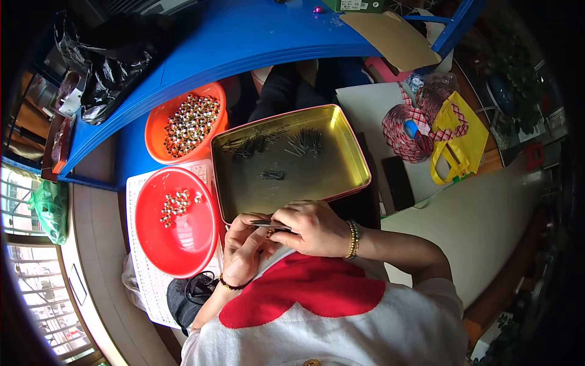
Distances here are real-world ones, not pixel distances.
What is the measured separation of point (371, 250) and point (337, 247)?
2.04 inches

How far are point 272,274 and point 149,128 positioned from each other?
696 mm

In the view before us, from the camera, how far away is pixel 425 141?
0.479 meters

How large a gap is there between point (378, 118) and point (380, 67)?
798mm

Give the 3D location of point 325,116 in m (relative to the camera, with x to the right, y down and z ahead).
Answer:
(0.093, -0.166, 0.436)

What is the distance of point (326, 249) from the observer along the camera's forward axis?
0.760 ft

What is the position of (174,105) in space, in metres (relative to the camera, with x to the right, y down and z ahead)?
(-0.503, -0.351, 0.671)

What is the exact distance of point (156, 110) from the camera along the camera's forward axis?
588 mm

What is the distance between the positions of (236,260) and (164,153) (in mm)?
577

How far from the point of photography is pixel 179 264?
450 mm

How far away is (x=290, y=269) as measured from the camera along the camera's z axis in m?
0.250

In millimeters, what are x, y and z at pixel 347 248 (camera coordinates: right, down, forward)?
(80, 86, 231)

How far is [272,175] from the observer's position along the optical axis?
0.395m

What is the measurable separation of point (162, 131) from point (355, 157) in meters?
0.731

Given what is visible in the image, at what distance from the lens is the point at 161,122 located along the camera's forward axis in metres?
0.623

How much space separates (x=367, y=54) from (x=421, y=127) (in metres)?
0.291

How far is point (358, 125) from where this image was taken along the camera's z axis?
55.9 centimetres

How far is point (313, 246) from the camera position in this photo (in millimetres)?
234
